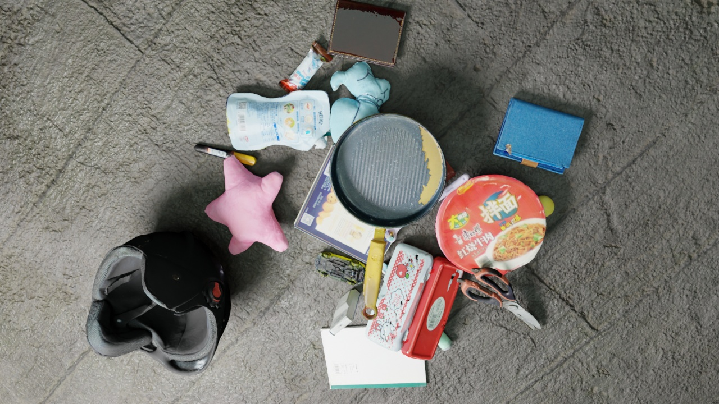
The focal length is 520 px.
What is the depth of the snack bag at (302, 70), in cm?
92.0
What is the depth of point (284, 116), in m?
0.921
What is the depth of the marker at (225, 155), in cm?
98.7
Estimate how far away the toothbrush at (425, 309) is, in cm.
102.9
